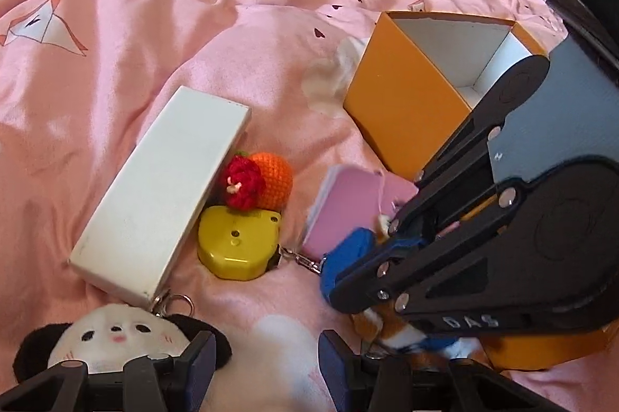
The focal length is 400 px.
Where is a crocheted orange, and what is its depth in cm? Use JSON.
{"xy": [278, 175], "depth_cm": 25.9}
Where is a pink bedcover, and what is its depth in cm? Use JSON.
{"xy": [40, 25], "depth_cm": 29.4}
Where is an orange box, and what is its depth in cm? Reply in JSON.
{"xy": [425, 71], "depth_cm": 25.6}
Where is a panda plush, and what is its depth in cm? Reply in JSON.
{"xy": [113, 335], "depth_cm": 17.0}
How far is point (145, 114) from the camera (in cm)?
28.6
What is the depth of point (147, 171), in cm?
24.3
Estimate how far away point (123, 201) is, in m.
0.233
